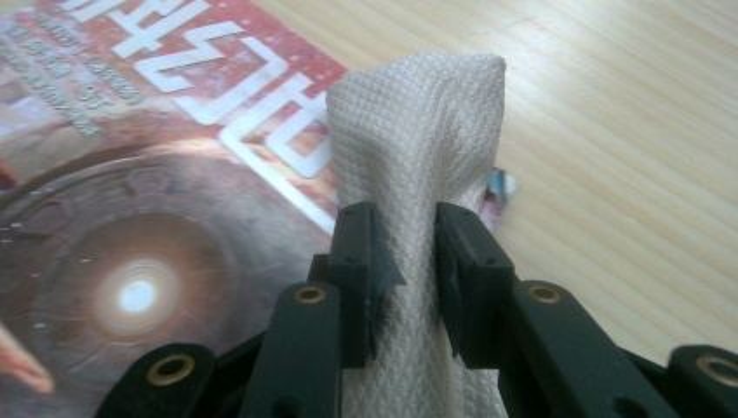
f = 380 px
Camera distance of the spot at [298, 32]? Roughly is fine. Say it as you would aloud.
Sixteen centimetres
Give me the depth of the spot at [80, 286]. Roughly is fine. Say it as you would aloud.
Ten centimetres
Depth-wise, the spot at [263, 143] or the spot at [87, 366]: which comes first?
The spot at [87, 366]
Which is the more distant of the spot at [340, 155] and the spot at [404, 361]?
The spot at [340, 155]
